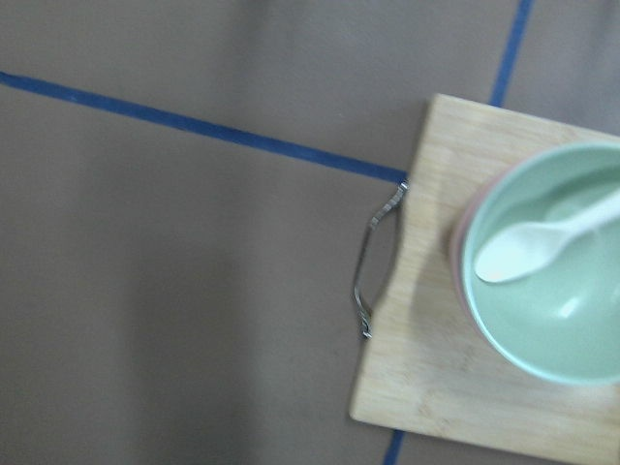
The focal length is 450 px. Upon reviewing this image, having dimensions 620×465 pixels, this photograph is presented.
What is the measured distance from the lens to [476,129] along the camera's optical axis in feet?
1.009

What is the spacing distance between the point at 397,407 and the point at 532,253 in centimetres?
14.3

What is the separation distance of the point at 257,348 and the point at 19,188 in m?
0.203

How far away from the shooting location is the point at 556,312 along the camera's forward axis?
0.295 metres

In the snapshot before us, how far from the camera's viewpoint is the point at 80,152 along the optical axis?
0.315 m

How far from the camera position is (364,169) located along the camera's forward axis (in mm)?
317

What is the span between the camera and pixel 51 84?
310mm

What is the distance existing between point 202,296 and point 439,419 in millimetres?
193

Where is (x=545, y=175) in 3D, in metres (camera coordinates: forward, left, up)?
(0.269, -0.141, 0.033)

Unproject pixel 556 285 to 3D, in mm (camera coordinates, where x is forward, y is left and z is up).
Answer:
(301, -165, -37)

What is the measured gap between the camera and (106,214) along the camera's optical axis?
12.50 inches

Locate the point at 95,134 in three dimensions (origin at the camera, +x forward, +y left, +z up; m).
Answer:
(0.315, 0.152, 0.068)

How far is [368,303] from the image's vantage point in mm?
325

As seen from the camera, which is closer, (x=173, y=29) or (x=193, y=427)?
(x=173, y=29)

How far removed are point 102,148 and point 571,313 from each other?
337 mm

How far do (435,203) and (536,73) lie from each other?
0.387 ft

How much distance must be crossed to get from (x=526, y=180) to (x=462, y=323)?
112 mm

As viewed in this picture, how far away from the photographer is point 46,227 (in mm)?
318

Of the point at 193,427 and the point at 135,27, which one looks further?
the point at 193,427

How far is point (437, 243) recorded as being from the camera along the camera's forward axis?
0.313 meters
